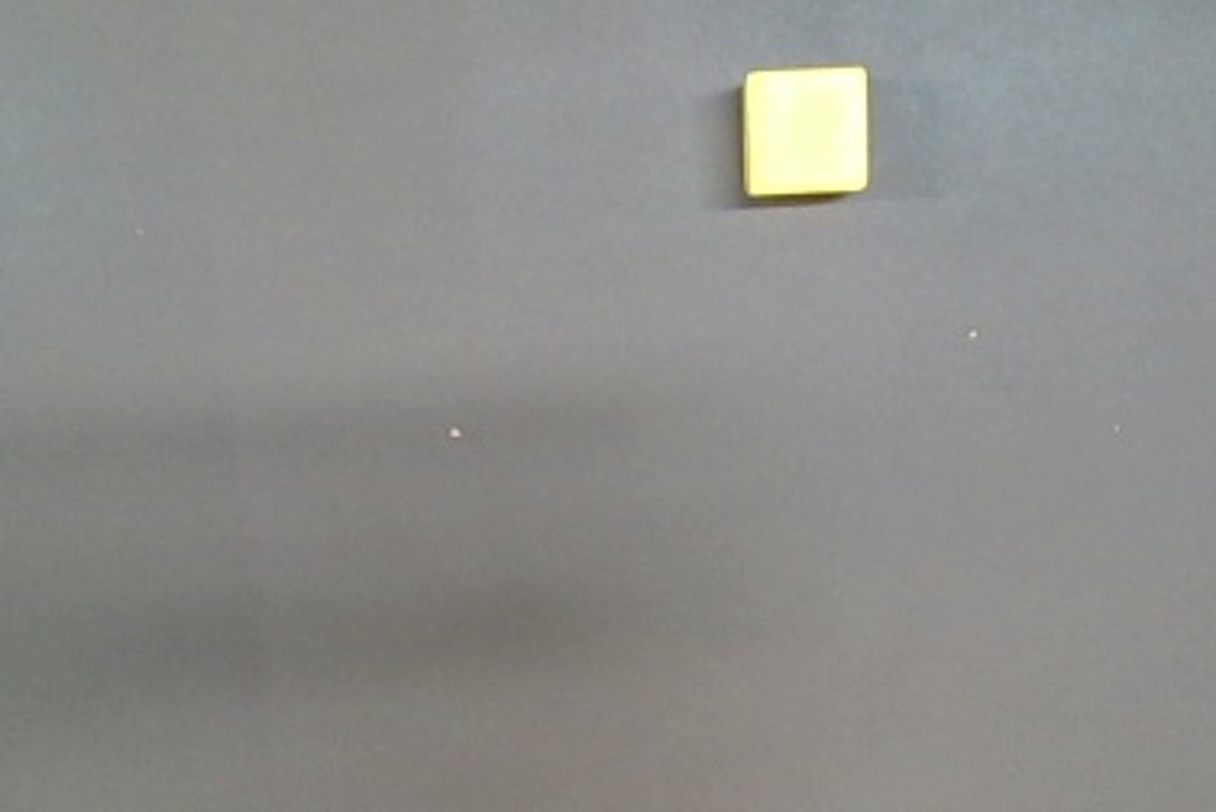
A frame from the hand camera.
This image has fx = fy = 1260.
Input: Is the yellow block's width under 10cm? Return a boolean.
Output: true
